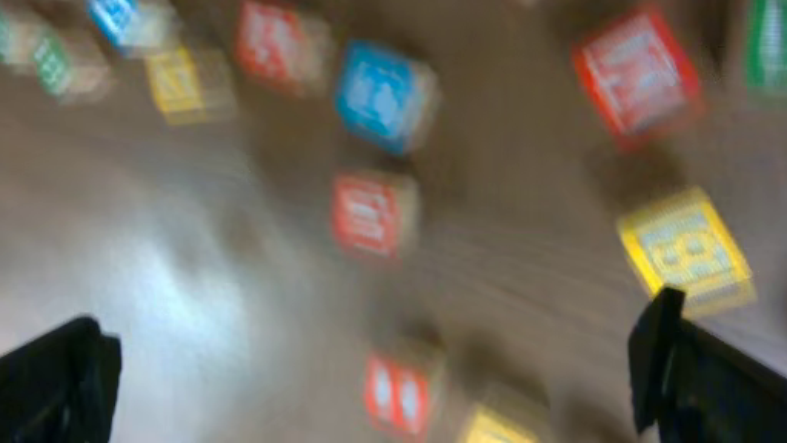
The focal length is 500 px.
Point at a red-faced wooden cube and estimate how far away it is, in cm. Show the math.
Pixel: (375, 197)
Opposite edges: (370, 252), (379, 174)
Apparent size = sqrt((379 - 370)**2 + (252 - 174)**2) = 79 px
Physical size ~ 3.7 cm
Depth = focal length * physical size / apparent size = 500 * 3.7 / 79 = 23.4 cm
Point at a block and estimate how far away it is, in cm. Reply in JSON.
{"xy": [683, 251], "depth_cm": 17.4}
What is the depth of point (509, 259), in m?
0.234
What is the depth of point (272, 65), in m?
0.239
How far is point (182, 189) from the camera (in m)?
0.325
